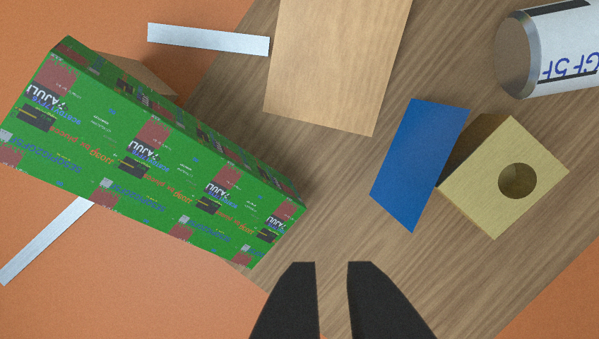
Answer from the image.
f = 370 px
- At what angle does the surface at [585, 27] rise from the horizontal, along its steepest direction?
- Roughly 17°
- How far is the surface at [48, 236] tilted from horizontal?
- Roughly 0°
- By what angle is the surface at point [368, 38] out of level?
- Roughly 13°
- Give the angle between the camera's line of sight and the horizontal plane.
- Roughly 79°
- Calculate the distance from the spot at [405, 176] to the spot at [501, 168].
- Roughly 0.070 meters
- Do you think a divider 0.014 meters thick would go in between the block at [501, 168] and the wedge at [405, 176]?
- No
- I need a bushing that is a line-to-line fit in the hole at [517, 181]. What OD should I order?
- Roughly 0.028 meters
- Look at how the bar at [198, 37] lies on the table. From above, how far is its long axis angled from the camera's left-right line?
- Roughly 7°
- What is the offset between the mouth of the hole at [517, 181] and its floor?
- Roughly 0.032 meters
